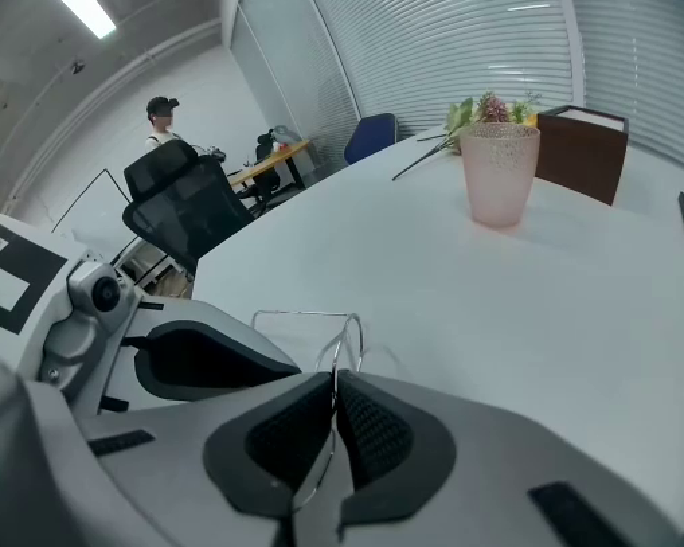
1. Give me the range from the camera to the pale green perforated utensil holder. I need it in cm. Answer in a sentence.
This image doesn't seem to have a pale green perforated utensil holder in it.
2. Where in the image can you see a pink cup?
[499, 174]
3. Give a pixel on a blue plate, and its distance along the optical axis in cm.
I don't see any blue plate in this image.
